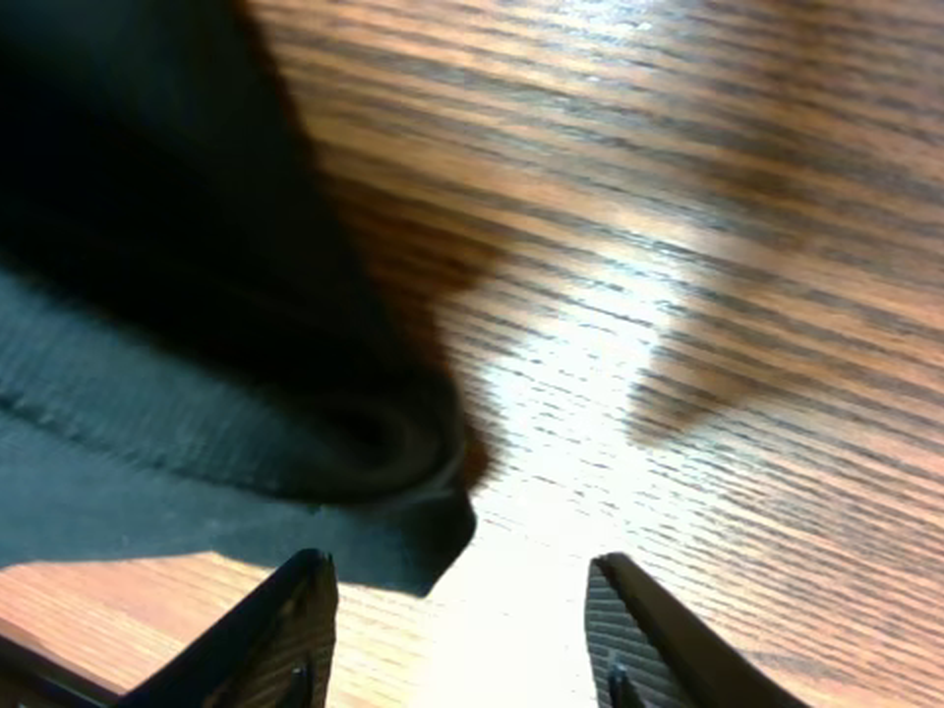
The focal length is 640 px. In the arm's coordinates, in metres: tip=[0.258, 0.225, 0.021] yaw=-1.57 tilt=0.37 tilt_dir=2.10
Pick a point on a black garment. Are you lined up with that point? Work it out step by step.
Black garment: at (134, 386)
Spot straight below the gripper: (510, 451)
Offset right in the picture ≈ -0.061 m
Offset up in the picture ≈ 0.016 m
Picture right, in the arm's axes = (cos(yaw), sin(yaw)) = (cos(-1.57), sin(-1.57)) = (0.001, -1.000)
Picture up, in the arm's axes = (-sin(yaw), cos(yaw)) = (1.000, 0.001)
Move = offset right * picture right + offset up * picture up = -0.061 * (0.001, -1.000) + 0.016 * (1.000, 0.001) = (0.016, 0.061) m
Goal = tip + move = (0.258, 0.225) + (0.016, 0.061) = (0.274, 0.286) m
Distance to move = sqrt(0.016^2 + 0.061^2) = 0.063 m
Lined up (within 0.02 m)? 0.063 >= 0.02, so no
